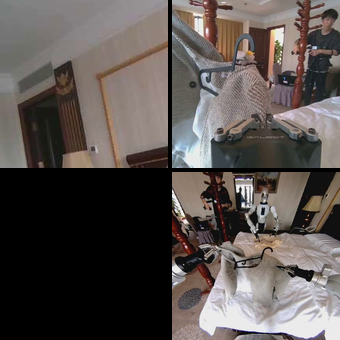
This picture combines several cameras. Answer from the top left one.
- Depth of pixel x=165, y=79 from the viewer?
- ~2.437 m
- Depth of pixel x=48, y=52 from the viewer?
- ~3.612 m
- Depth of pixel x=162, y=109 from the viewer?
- ~2.445 m
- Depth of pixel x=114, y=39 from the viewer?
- ~2.898 m
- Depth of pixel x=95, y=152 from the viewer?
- ~3.043 m
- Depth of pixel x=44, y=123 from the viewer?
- ~4.171 m
